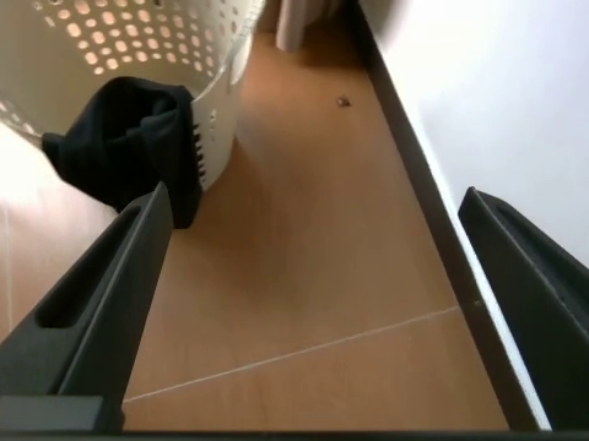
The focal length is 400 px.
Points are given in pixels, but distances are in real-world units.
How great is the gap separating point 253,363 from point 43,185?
0.530m

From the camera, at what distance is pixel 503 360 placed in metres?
0.666

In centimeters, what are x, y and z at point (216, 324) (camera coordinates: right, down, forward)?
(-13.4, 17.9, 67.9)

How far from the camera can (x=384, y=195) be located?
2.675 ft

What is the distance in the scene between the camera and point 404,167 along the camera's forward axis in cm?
85.4

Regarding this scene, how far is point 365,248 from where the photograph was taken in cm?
76.4

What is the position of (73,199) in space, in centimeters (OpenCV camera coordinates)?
(-42.7, -4.1, 75.1)

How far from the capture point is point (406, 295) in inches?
28.98

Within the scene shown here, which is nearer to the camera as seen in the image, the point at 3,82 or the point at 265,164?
the point at 3,82

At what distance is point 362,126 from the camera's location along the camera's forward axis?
0.880 m

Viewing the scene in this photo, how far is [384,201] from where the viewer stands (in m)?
0.810

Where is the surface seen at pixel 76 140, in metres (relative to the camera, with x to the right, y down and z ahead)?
(-0.248, -0.091, 0.444)

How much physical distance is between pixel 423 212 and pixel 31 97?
2.399ft

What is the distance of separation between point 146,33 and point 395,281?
67.1 centimetres

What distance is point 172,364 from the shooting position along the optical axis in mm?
643

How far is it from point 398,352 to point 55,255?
2.094 feet

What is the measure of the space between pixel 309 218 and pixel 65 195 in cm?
47.5

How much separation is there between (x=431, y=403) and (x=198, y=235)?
502 millimetres

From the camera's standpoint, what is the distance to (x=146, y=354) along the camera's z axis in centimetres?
65.0

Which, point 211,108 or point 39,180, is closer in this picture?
point 211,108
